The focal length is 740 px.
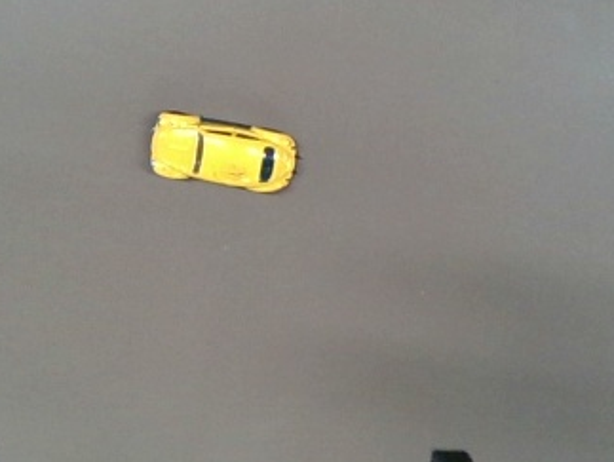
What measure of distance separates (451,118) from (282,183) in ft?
0.447

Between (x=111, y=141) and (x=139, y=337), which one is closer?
(x=111, y=141)

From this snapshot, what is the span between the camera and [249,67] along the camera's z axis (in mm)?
542

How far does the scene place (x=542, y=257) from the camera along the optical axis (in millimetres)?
584

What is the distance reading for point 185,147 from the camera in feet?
1.723

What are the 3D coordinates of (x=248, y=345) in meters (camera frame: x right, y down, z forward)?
(-0.048, 0.091, 0.596)

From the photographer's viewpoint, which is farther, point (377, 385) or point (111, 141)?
point (377, 385)

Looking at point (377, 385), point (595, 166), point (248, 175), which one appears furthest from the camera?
point (377, 385)

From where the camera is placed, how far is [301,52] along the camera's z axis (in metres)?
0.540

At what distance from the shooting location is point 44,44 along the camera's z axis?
53.2 centimetres

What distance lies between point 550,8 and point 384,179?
173 millimetres

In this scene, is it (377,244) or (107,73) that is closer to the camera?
(107,73)

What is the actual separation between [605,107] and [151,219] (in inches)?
13.96

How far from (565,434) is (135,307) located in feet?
1.202

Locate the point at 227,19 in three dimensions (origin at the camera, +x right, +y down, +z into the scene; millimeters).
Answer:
(-59, -155, 532)

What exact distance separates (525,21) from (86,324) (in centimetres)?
41.0

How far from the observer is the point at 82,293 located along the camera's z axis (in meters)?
0.581

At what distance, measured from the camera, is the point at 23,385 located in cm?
59.9

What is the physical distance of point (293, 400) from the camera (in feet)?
1.997

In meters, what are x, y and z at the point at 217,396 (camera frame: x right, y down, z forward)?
(-0.074, 0.135, 0.606)

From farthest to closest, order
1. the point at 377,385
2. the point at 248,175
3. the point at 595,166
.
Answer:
the point at 377,385
the point at 595,166
the point at 248,175

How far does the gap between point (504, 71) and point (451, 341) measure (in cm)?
21.5

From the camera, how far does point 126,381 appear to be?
0.601 metres
